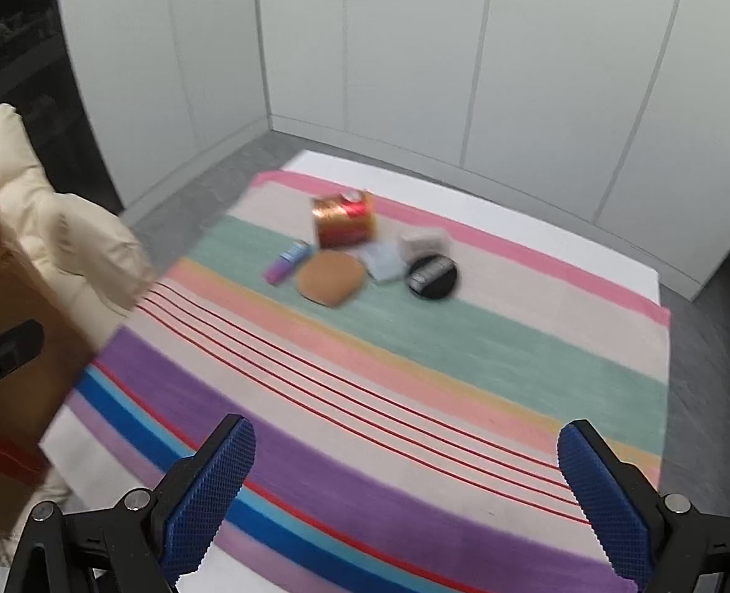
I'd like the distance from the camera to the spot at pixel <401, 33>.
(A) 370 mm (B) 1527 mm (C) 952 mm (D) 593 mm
C
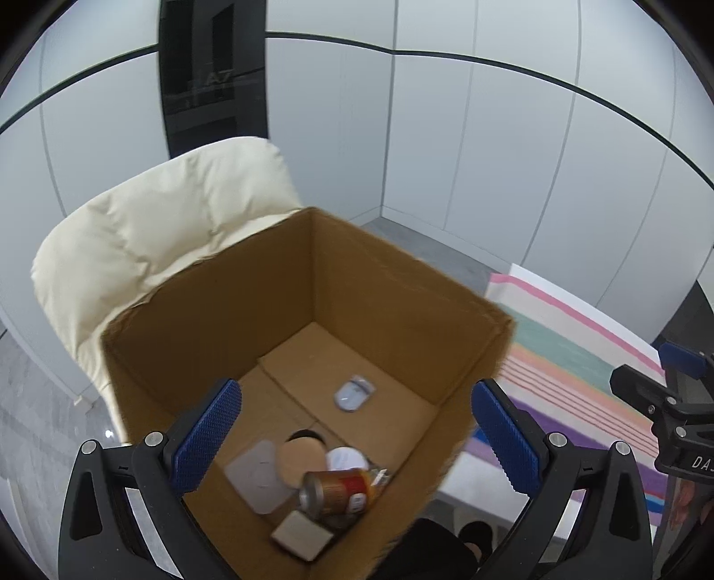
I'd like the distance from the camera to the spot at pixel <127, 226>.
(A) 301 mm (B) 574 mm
A
